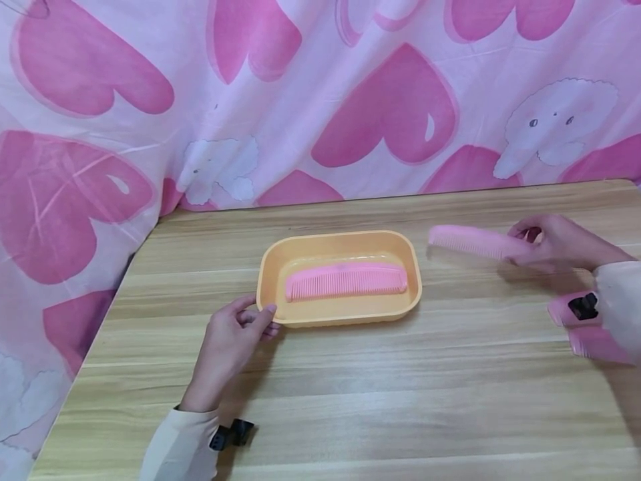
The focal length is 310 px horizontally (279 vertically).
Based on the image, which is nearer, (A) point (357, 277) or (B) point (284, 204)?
(A) point (357, 277)

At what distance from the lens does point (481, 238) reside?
0.48 meters

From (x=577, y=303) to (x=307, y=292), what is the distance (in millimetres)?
388

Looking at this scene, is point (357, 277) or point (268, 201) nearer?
point (357, 277)

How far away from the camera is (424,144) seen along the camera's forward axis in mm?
529

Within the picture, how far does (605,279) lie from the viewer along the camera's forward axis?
12.99 inches

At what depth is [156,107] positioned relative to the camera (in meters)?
0.47

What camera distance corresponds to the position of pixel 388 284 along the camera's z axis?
495mm

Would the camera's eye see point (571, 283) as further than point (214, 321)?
Yes

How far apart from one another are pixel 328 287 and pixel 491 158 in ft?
1.32

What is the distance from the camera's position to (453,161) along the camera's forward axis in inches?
21.83

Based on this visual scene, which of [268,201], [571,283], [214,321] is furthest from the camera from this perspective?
[268,201]

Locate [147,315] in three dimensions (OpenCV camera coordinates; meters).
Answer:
(-0.281, 0.135, 0.547)

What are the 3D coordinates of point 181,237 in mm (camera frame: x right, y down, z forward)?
(-268, -6, 643)

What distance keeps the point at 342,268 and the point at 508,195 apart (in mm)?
373

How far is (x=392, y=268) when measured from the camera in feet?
1.66

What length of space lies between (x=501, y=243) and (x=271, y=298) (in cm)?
38.8

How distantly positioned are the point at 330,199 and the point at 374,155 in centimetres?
14.0

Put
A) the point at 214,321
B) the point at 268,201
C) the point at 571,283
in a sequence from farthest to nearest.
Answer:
the point at 268,201
the point at 571,283
the point at 214,321

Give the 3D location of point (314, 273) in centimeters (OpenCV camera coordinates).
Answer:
(-0.9, 6.0, 51.5)

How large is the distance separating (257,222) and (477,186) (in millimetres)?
453

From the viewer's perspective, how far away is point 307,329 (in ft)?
1.61

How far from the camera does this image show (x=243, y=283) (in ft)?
1.81
